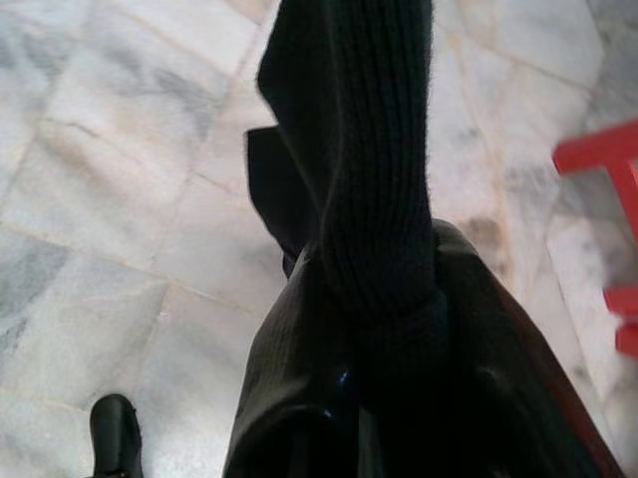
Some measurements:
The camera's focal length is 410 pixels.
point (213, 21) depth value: 726 millimeters
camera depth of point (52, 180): 683 millimeters
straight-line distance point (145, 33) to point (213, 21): 123 millimeters
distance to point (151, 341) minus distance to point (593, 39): -167 millimeters
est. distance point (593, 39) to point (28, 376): 1232 millimeters
